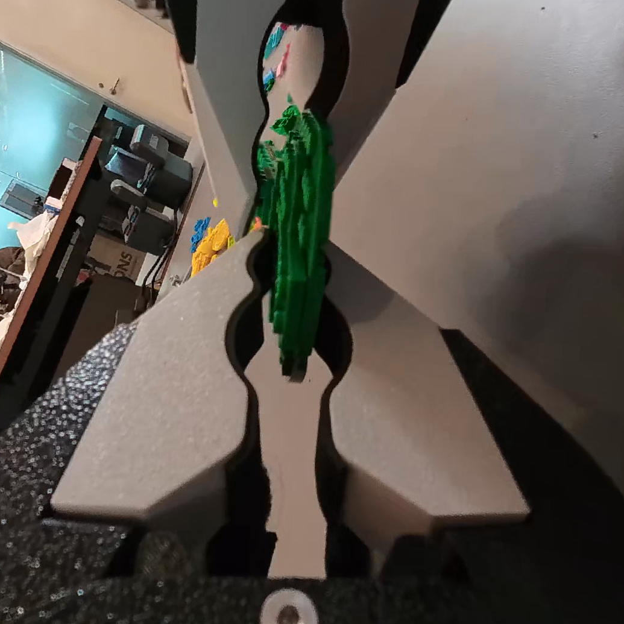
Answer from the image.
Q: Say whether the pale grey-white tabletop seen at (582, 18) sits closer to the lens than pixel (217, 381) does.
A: no
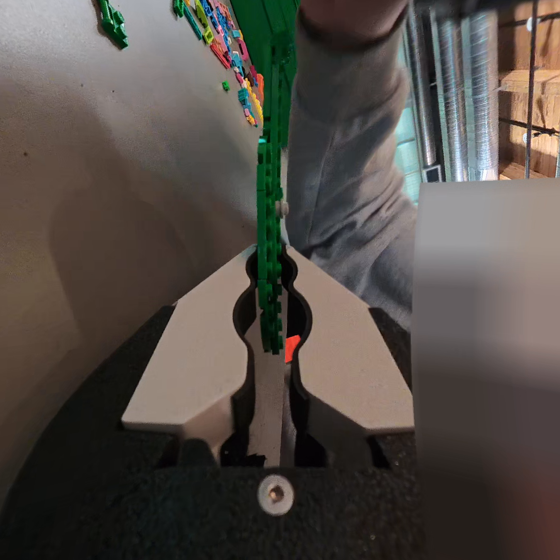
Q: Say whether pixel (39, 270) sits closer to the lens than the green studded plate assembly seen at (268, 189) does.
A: yes
